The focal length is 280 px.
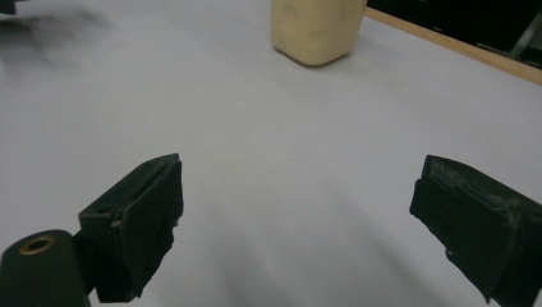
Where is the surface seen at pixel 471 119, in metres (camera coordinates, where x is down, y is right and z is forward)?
(-0.032, 0.190, 0.261)

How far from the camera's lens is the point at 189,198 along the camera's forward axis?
188 mm

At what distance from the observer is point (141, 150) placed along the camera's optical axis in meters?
0.217

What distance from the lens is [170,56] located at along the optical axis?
0.320m

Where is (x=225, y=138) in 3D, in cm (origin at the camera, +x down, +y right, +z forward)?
(-1.2, -3.7, 23.0)

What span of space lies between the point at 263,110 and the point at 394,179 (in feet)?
0.412

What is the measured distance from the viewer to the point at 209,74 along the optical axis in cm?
29.7

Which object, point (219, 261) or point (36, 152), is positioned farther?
point (36, 152)

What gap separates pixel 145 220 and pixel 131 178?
0.013 m

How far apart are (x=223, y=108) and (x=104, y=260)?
0.679ft

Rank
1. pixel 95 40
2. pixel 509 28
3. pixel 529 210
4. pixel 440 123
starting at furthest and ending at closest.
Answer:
pixel 509 28 → pixel 95 40 → pixel 440 123 → pixel 529 210

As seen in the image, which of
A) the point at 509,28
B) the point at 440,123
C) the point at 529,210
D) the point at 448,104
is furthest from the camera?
the point at 509,28

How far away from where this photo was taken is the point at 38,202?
18.1 cm

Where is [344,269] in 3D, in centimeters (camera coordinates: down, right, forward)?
(6.7, 4.2, 15.9)

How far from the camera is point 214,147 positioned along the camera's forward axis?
22.2 centimetres

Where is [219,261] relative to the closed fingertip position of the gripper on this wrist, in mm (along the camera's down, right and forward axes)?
(56, -38, 47)

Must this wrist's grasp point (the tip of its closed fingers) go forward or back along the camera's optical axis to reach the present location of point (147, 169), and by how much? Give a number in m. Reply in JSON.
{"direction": "back", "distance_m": 0.033}

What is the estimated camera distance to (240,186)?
0.647 ft

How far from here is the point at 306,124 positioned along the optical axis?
247 mm

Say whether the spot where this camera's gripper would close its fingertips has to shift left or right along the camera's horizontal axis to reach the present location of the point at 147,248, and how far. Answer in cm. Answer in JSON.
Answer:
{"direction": "left", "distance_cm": 4.0}

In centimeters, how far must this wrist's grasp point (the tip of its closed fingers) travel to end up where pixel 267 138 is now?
12.1

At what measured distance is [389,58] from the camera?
34.2 centimetres

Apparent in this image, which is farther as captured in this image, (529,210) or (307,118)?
(307,118)

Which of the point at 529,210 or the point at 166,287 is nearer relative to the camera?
the point at 529,210

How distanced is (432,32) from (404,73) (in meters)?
0.200

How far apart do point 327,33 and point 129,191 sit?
27.1 cm

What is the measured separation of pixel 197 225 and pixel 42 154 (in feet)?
0.458
